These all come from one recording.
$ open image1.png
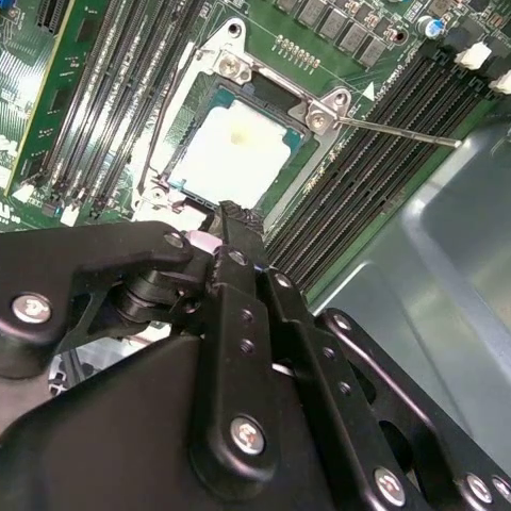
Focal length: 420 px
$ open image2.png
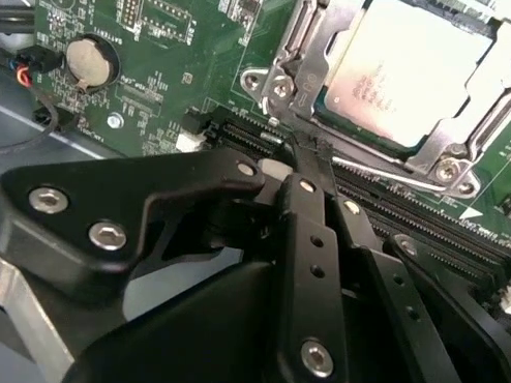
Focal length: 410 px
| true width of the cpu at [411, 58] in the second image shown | 1.7 inches |
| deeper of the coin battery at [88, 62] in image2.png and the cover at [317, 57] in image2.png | the coin battery |
